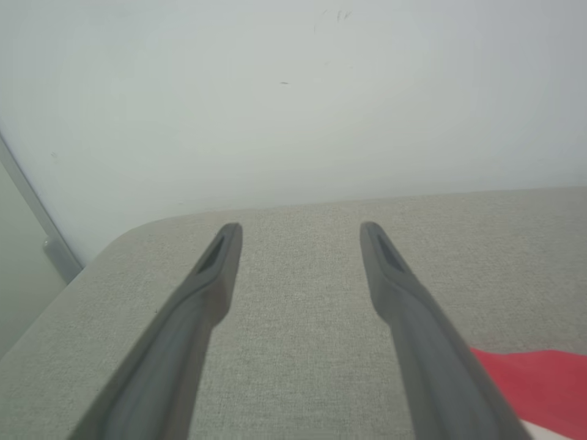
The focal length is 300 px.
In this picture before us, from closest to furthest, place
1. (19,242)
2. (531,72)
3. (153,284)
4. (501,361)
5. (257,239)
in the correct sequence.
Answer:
(501,361) < (153,284) < (257,239) < (531,72) < (19,242)

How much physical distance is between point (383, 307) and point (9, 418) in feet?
1.12

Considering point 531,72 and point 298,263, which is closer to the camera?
point 298,263

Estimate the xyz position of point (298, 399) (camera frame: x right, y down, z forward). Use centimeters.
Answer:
(0.3, 13.0, 22.0)

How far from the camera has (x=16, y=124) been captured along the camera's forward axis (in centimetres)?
61.7

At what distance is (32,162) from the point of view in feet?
2.19

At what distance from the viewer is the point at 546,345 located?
216 mm

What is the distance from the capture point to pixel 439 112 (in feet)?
1.71

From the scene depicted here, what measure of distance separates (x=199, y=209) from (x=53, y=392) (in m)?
0.46

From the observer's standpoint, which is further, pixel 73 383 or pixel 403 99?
pixel 403 99

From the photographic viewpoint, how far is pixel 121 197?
0.69 metres

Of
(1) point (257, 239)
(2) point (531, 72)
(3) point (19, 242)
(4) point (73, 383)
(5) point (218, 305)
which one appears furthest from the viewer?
(3) point (19, 242)

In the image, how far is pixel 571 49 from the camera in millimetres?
444

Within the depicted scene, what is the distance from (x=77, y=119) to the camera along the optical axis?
59.9 cm

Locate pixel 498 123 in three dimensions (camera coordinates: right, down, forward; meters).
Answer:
(0.381, -0.180, 0.521)

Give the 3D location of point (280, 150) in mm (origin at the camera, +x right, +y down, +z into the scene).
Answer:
(-26, -138, 591)

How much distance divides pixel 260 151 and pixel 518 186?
533 millimetres

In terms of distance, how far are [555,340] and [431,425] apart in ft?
0.81

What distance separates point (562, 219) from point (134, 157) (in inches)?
28.91

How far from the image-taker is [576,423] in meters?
0.16

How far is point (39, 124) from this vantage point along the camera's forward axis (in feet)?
2.01

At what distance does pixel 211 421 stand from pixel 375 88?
52.0 cm

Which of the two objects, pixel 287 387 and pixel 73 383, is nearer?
pixel 287 387
